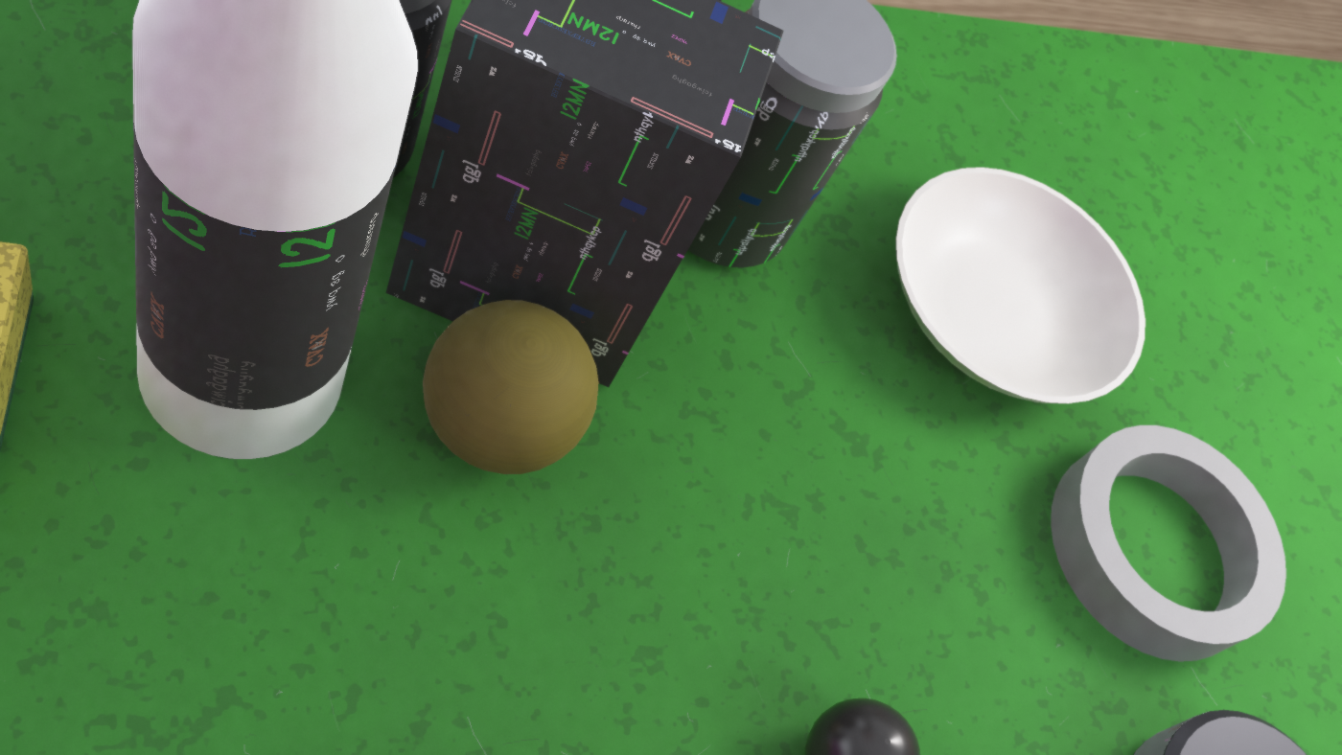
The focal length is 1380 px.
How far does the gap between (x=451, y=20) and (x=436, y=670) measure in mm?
317

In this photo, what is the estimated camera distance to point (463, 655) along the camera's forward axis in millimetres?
507

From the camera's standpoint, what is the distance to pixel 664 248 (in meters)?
0.500

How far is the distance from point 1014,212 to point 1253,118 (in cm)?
22.6

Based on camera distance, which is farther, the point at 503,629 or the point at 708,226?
the point at 708,226

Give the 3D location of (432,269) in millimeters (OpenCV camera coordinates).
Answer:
(-95, -43, 549)

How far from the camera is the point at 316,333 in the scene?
45.6cm

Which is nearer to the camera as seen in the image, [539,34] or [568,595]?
[539,34]

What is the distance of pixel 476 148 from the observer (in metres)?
0.484

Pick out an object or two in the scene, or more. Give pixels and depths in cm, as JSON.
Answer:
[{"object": "jar", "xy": [798, 124], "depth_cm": 54.4}, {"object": "box", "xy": [579, 157], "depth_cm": 47.4}]

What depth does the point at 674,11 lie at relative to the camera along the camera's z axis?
0.475 meters

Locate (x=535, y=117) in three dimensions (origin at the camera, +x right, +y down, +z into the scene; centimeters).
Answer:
(-4.5, -8.7, 46.4)

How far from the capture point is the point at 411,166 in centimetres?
60.7

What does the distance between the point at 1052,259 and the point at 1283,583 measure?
0.187m

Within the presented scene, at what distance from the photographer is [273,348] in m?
0.451

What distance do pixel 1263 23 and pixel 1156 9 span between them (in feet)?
0.651

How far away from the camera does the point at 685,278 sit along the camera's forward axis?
2.050 ft
